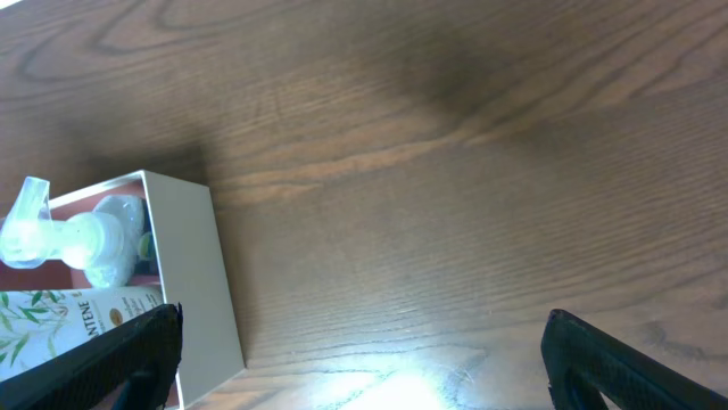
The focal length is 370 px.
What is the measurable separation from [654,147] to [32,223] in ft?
1.491

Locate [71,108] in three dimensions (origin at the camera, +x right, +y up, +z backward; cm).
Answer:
(-34.6, 11.3, -43.7)

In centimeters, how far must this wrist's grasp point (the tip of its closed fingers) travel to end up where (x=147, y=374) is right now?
5.0

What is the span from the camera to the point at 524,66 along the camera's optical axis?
33.3cm

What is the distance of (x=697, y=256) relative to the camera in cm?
28.9

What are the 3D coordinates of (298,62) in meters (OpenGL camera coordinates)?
(-0.064, 0.146, -0.381)

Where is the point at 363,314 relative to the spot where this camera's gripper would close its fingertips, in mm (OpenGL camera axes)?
(3, -67, -244)

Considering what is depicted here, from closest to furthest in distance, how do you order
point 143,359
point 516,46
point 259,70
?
point 143,359 → point 516,46 → point 259,70

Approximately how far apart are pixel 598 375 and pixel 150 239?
12.25 inches

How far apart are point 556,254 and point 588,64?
170mm

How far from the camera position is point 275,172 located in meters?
0.373

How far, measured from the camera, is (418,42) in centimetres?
35.7

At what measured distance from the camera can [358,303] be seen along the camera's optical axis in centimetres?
34.1

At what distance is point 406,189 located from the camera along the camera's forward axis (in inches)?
13.51

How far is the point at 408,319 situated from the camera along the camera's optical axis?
0.330 metres

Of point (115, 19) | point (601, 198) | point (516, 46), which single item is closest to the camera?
point (601, 198)

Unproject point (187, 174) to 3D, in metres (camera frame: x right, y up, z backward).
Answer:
(-0.186, 0.031, -0.394)

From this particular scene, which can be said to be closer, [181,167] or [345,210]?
[345,210]

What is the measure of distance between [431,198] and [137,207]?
0.249 metres

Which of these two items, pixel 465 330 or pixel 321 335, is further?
pixel 321 335

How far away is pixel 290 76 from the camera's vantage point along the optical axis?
0.381 m

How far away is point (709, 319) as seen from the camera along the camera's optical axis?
0.928 ft

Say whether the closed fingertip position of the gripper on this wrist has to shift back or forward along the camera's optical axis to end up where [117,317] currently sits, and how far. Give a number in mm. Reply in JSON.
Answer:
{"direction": "forward", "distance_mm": 161}

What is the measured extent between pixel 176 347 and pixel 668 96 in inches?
15.46

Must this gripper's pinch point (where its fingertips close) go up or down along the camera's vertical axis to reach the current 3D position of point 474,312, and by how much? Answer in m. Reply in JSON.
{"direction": "down", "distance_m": 0.060}

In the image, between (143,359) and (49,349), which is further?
(49,349)

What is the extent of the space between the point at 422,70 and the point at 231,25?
21.8 cm
